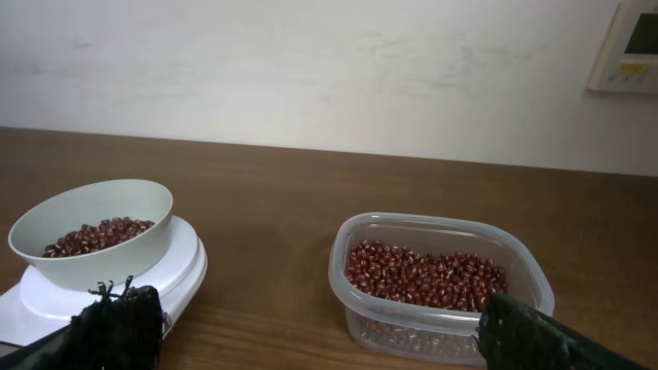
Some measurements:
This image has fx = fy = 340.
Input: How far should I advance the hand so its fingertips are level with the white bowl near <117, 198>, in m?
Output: 0.226 m.
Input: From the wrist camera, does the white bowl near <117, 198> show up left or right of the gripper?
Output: Left.
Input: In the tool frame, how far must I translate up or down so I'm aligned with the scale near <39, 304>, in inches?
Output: Down 4.9 in.
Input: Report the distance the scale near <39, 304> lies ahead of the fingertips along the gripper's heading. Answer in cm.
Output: 12.4 cm.
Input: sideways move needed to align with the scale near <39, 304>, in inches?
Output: Left 8.9 in.
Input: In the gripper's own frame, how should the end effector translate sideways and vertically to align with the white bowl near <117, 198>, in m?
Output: Left 0.213 m, down 0.082 m.
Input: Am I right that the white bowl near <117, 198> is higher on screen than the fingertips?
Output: Yes.
